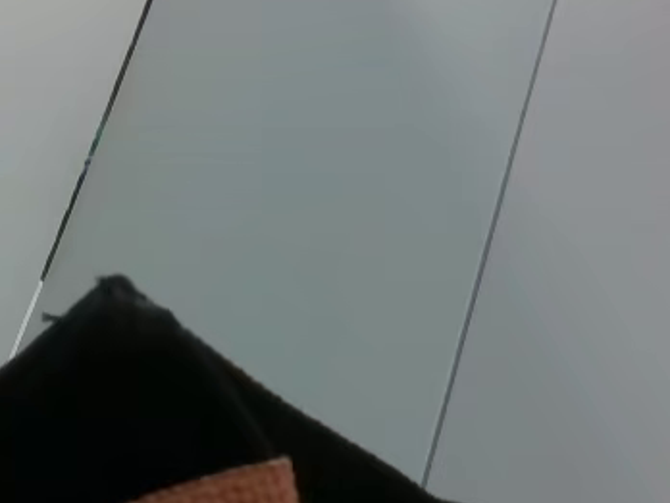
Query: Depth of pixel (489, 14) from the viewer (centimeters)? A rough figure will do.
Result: Its depth is about 84 centimeters.
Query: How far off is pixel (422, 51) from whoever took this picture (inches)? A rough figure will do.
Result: Somewhere near 34 inches.
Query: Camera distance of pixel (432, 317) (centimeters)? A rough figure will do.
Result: Somewhere near 74 centimeters.
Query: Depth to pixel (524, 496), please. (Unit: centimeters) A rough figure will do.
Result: Its depth is about 65 centimeters.
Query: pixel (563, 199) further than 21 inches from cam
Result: yes
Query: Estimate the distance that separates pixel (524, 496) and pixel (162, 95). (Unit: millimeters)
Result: They're about 496 millimeters apart.
